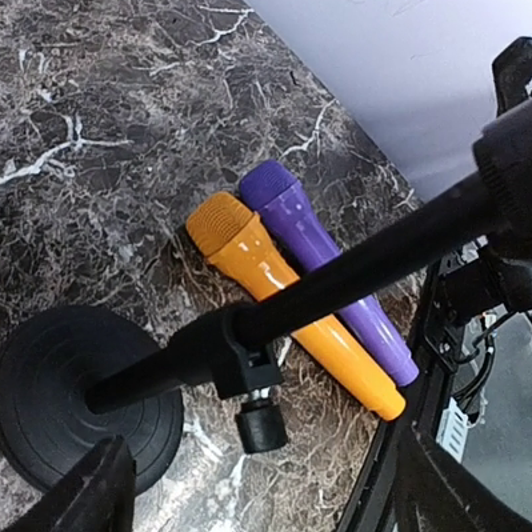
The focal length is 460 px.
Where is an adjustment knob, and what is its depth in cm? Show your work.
Position in the image: (263, 426)
Edges: (237, 431), (283, 419)
Size in pixels = sqrt((283 - 237)^2 + (431 - 419)^2) = 48 px
Real size ≈ 1.4 cm
Depth = focal length * real size / size in pixels = 460 * 1.4 / 48 = 13.4 cm
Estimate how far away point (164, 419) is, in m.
0.24
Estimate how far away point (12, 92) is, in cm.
29.3
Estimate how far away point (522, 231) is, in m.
0.08
